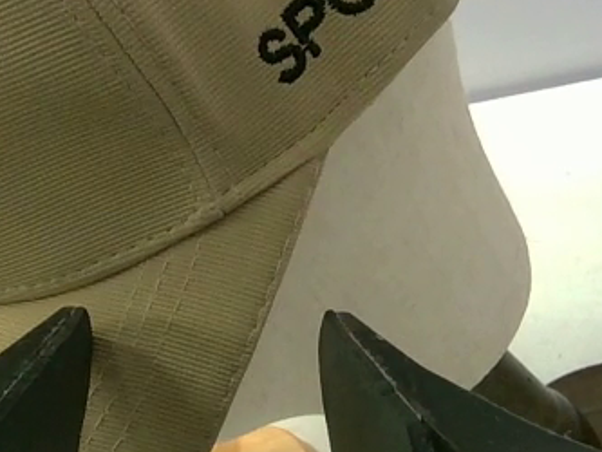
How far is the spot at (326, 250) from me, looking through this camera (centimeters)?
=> 17.6 cm
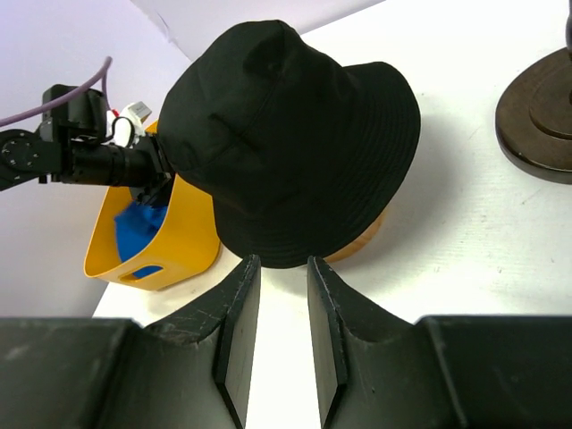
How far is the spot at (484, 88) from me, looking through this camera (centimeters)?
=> 40.1 cm
